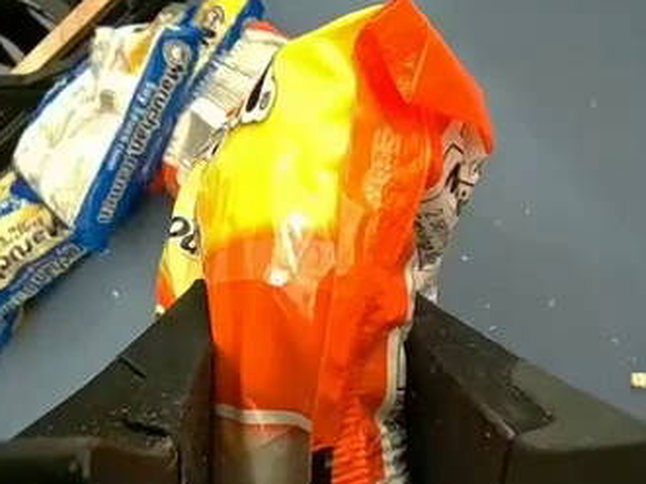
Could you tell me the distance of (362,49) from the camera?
0.239ft

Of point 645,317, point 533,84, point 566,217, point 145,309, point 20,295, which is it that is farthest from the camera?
point 20,295

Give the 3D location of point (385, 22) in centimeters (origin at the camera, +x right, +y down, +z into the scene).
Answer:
(0.7, -2.5, 7.4)

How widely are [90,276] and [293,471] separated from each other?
1.112ft

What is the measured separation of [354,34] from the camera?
7.3 cm

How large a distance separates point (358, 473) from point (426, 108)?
43 millimetres

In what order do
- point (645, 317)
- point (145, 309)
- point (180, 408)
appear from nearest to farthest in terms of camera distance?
point (180, 408), point (645, 317), point (145, 309)

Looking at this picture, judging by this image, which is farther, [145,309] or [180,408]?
[145,309]

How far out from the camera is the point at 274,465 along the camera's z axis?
71 millimetres

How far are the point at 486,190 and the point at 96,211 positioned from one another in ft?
0.663

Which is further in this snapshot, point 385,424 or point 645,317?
point 645,317

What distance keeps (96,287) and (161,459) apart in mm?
340

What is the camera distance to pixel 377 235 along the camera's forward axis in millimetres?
72

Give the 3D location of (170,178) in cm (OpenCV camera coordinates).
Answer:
(-8.5, -3.5, 34.4)

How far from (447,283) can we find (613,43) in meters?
0.114

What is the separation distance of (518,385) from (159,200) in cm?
33.3

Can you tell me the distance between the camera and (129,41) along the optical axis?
344 millimetres

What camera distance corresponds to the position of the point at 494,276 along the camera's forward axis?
235 millimetres

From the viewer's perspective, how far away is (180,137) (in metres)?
0.330

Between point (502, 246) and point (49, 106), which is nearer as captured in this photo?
point (502, 246)

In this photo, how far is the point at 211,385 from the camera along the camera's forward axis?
0.078 metres

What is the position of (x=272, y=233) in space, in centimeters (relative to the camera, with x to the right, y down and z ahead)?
(-0.6, -0.1, 7.0)

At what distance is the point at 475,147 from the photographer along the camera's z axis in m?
0.086
